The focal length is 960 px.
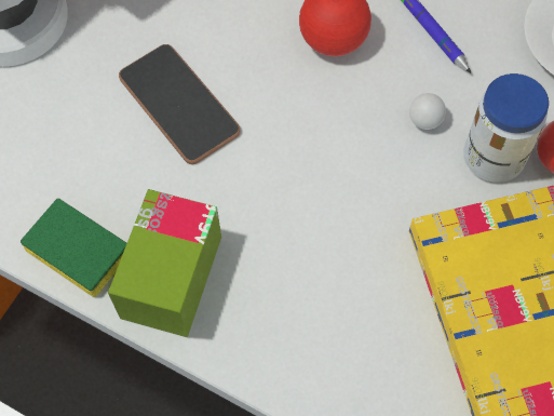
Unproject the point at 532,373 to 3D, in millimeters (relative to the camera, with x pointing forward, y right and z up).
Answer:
(918, 243, -157)

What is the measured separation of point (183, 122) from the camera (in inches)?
42.12

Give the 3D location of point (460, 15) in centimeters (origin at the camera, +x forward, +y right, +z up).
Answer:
(113.9, 21.6, 22.6)

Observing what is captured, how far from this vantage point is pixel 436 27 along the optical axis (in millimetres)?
1112

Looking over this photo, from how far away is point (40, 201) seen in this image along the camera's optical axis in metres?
1.038

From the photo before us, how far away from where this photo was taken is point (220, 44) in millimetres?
1124

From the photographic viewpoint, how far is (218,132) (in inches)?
41.89

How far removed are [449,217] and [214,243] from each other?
0.795 feet

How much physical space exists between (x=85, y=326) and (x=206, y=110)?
828 millimetres

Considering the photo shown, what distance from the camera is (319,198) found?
3.402ft

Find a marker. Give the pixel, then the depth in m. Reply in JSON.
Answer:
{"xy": [433, 28], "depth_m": 1.113}

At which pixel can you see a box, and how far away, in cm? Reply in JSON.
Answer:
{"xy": [166, 263], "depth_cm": 92.4}

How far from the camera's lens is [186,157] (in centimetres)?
105.1

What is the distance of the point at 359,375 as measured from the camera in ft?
3.125

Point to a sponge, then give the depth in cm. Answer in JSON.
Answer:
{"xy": [75, 246], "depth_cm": 98.8}

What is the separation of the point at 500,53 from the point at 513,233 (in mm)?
245

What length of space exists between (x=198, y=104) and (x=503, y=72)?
35.0 cm

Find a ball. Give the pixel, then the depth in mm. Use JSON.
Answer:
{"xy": [428, 110], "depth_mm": 1040}
